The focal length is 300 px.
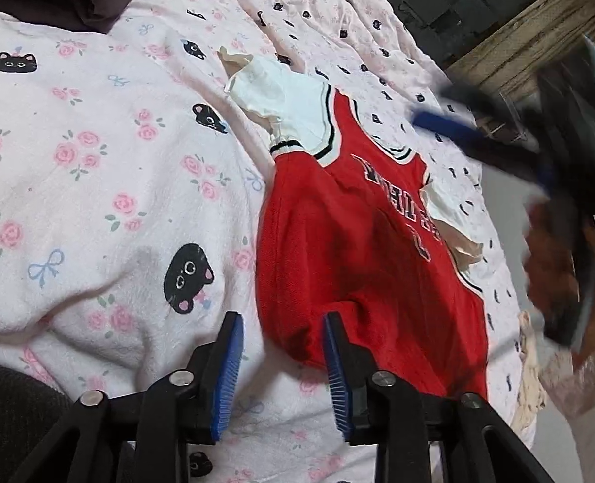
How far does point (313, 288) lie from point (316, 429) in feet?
0.295

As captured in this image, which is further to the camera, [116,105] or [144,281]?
[116,105]

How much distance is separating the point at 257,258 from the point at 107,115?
0.384 feet

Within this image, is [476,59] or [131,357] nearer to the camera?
[131,357]

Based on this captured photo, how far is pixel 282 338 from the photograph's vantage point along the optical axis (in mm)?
142

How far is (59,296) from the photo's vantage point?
3.61 inches

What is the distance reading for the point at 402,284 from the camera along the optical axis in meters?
0.232

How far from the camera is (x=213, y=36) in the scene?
0.283 meters

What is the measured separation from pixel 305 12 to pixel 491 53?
1.759m

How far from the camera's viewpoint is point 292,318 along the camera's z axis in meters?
0.143

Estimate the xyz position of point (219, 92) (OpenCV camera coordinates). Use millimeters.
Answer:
(-59, -116, 208)

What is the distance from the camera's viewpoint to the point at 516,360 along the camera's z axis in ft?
1.490

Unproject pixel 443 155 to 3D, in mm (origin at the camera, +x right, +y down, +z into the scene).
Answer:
(414, -242, 758)

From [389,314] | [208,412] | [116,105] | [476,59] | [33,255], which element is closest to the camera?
[208,412]

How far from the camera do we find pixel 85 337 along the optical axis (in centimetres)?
10.4

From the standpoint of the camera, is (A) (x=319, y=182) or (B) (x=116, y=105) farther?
(A) (x=319, y=182)

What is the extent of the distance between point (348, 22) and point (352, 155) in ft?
2.157

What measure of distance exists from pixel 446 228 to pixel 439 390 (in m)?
0.229

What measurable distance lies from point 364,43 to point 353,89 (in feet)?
1.155

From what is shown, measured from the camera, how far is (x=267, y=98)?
275 millimetres

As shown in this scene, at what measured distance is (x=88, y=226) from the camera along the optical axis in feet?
0.346

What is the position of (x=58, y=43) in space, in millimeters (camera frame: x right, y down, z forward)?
(-161, -139, 124)

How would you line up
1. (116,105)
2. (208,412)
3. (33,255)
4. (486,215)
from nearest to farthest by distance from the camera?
(208,412) < (33,255) < (116,105) < (486,215)
